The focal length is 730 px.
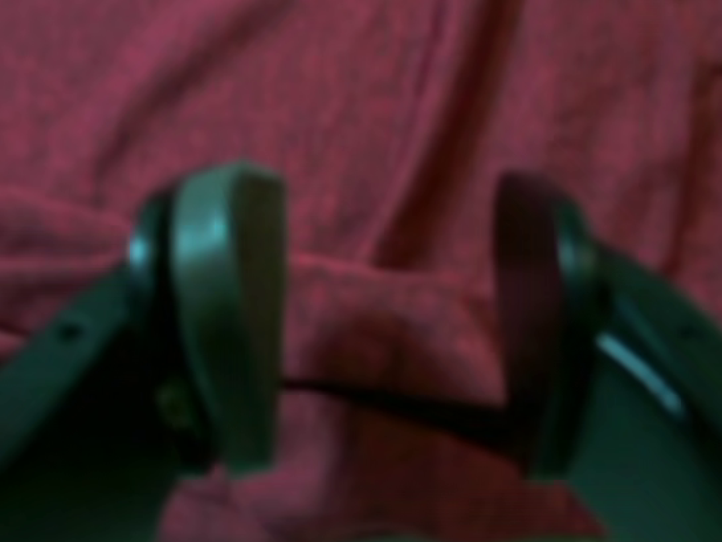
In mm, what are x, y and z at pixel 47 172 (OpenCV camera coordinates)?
(-66, -21, 156)

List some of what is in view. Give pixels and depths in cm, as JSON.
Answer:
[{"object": "t-shirt", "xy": [199, 0], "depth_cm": 16.1}]

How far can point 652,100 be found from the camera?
0.515 ft

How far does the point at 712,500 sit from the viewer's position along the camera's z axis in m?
0.065

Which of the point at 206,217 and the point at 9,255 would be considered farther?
the point at 9,255

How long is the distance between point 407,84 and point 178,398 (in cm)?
9.4

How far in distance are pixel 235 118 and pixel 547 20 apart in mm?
72

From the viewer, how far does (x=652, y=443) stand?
0.242ft

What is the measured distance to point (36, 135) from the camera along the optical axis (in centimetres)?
15.9

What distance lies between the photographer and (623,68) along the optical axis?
158mm

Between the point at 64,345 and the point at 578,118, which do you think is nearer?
the point at 64,345

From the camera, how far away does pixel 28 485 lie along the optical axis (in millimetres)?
65

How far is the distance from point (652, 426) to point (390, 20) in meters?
0.115

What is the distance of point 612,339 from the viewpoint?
3.17 inches

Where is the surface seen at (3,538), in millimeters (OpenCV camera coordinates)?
(-30, 22, 61)

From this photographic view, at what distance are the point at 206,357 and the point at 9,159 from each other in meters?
0.099

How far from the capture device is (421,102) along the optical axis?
154mm
